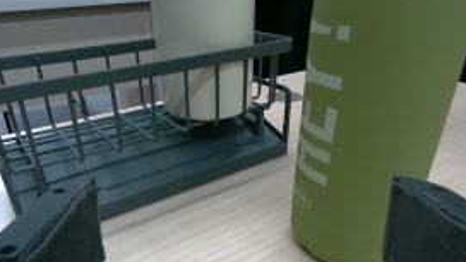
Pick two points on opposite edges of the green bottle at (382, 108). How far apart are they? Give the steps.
Physical size ≈ 6.4 cm
Endpoints: (305, 91), (444, 122)
Apparent size = √((444 - 305)² + (122 - 91)²) = 142 px
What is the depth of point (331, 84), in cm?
17.0
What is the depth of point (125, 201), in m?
0.27
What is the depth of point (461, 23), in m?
0.15
